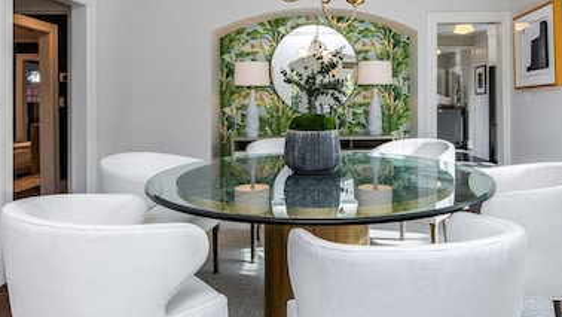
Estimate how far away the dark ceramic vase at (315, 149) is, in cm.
207.0
